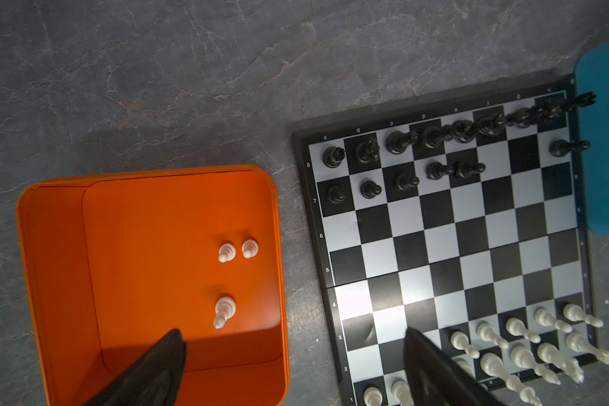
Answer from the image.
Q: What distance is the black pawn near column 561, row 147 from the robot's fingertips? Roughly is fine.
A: 0.30 m
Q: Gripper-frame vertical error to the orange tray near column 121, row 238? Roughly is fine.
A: down 0.04 m
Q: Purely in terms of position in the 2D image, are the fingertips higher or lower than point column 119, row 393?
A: higher
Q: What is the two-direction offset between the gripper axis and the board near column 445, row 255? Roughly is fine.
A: right 0.15 m / down 0.06 m
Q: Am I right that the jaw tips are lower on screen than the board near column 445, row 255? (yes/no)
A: yes
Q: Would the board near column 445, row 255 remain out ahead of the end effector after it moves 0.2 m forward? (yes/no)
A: no
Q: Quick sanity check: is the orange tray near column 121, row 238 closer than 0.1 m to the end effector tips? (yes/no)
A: no
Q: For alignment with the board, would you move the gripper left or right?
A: right
